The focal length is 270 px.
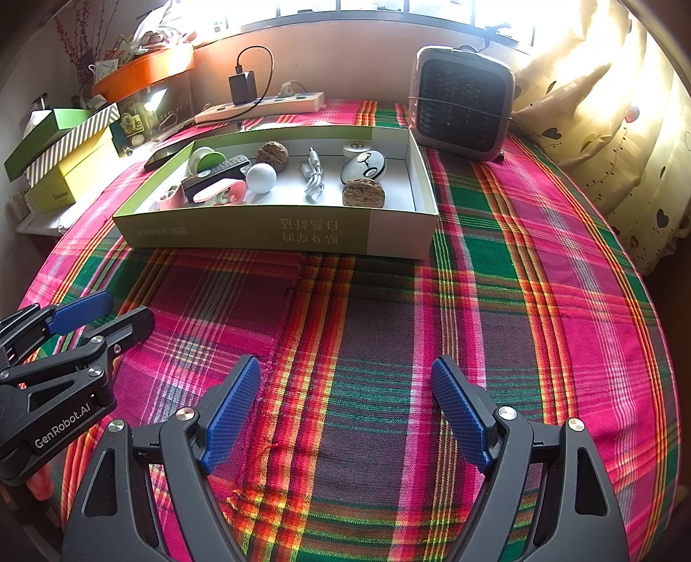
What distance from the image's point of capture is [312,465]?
0.094m

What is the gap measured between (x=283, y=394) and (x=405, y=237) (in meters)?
0.106

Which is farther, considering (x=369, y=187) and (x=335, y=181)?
(x=335, y=181)

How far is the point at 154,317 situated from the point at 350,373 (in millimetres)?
121

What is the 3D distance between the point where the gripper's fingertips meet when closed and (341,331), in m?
0.016

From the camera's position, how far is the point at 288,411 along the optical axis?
0.108 metres

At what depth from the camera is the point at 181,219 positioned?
0.150 meters

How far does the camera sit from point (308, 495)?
8.5 cm

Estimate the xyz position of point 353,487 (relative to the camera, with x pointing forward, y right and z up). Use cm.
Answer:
(8.8, 0.4, -8.1)

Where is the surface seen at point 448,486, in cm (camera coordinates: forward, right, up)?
(8.5, 4.5, -8.4)

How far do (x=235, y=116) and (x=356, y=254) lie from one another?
42.9cm

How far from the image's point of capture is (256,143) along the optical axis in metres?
0.243

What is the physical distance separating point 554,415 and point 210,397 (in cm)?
16.3

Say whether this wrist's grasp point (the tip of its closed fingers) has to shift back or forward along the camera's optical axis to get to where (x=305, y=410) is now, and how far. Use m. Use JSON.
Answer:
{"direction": "back", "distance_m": 0.020}

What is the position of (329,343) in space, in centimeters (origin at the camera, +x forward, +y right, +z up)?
(13.0, -0.7, -2.6)

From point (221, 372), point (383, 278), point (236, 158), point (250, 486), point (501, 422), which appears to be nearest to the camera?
point (501, 422)

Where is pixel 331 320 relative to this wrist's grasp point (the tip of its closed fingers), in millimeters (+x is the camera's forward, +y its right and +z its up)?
(9, -7, 21)

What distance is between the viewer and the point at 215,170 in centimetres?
20.3

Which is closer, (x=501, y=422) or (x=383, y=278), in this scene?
(x=501, y=422)

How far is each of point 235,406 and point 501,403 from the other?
120 mm

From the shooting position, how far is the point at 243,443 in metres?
0.098

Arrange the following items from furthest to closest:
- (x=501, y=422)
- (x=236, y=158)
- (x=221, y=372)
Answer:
(x=236, y=158), (x=221, y=372), (x=501, y=422)

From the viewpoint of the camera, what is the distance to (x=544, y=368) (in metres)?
0.114

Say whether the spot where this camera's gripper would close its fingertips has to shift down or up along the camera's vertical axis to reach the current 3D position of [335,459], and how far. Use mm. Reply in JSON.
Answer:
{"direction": "down", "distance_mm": 34}

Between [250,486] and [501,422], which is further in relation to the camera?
[250,486]

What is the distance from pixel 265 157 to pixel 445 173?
0.177 metres

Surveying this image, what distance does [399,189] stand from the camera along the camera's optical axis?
0.685 ft
